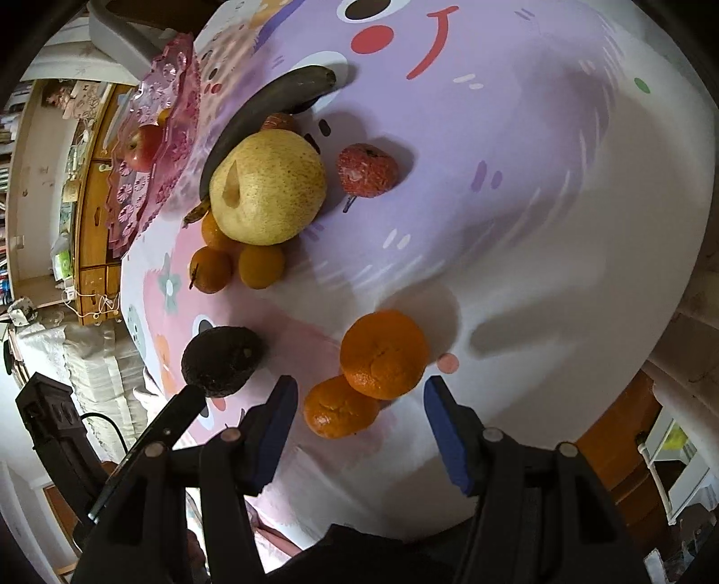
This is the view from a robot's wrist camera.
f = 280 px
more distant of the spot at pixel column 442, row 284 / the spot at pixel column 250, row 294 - the spot at pixel column 250, row 294
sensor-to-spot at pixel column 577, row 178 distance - 95 millimeters
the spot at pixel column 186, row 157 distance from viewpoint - 201 millimeters
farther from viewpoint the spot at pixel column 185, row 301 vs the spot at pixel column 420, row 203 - the spot at pixel column 185, row 301
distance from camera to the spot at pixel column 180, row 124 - 150 millimeters
